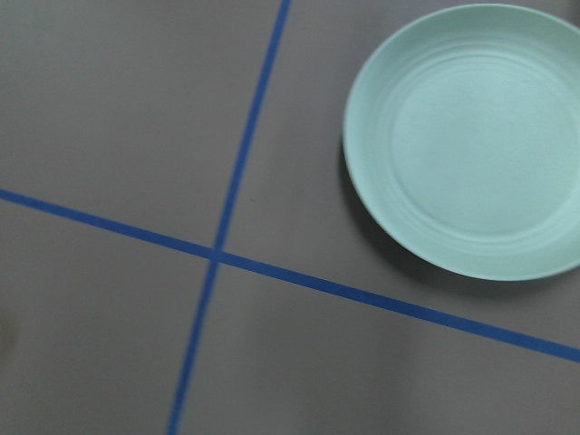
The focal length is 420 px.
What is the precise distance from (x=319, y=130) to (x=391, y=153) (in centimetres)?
7.1

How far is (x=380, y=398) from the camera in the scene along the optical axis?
35.2 centimetres

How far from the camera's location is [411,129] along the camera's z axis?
0.370 m

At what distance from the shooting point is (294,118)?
399 mm

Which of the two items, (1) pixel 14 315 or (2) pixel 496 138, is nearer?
(2) pixel 496 138

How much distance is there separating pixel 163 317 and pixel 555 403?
33.9cm

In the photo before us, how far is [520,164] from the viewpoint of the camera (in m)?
0.348

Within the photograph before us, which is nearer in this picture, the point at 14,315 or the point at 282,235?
the point at 282,235

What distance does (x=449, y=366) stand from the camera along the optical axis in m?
0.347

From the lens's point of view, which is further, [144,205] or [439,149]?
[144,205]

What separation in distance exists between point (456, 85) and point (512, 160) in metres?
0.083

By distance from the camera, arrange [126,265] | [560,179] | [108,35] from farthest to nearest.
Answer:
1. [108,35]
2. [126,265]
3. [560,179]

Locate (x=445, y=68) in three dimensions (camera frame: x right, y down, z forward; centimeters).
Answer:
(13.9, -13.3, 37.6)

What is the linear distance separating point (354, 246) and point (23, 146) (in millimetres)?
367

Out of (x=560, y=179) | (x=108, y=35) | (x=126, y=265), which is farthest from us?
(x=108, y=35)

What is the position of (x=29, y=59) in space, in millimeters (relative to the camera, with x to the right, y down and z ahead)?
(-291, -175, 465)

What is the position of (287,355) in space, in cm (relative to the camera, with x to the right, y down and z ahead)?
(-0.2, 12.4, 37.0)

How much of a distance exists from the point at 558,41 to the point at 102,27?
44.6 cm

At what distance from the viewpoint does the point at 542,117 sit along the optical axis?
1.159ft

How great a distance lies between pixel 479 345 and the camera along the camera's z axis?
0.346 meters

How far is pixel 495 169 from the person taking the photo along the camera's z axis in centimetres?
35.1

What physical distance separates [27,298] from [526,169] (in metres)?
0.481

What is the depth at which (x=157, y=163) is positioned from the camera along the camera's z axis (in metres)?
0.415
